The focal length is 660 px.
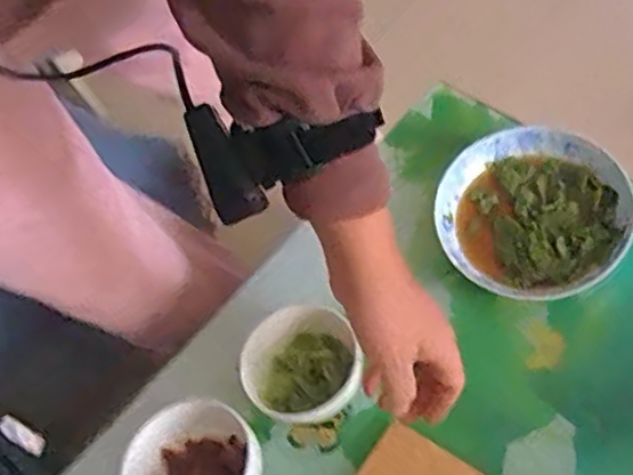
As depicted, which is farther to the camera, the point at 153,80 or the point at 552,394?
the point at 153,80

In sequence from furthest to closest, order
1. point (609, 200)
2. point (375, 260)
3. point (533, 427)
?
point (609, 200) > point (533, 427) > point (375, 260)

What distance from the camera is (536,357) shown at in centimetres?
57.4

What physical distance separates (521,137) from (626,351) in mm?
246

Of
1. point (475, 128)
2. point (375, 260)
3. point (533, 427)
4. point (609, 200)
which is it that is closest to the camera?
point (375, 260)

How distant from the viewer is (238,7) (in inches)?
14.36

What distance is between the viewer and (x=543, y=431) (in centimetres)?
54.0

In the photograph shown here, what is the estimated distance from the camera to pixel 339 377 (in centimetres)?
59.3

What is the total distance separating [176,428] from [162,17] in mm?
336

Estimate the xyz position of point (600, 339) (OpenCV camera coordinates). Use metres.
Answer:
(0.262, 0.094, 0.568)

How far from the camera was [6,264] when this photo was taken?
61.2cm

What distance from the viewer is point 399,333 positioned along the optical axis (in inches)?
16.84

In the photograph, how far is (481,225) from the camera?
0.649 metres

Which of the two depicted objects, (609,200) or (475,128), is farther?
(475,128)

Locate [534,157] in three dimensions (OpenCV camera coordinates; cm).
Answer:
(22.5, -8.4, 65.8)

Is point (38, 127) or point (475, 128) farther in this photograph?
point (475, 128)

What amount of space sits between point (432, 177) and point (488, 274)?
0.175 meters

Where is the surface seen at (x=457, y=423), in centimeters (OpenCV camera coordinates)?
(12.4, 16.2, 56.0)

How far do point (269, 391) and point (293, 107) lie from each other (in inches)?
12.29

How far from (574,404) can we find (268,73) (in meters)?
0.381

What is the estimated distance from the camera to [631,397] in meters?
0.532

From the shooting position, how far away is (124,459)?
1.852 ft

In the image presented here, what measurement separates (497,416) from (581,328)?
116 mm
